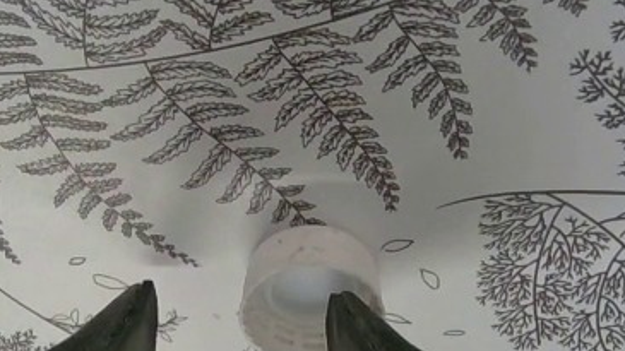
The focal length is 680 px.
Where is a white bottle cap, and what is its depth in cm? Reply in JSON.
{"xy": [300, 293], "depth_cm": 15.0}
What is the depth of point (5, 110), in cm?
13.7
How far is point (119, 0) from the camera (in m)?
0.122
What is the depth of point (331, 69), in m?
0.126
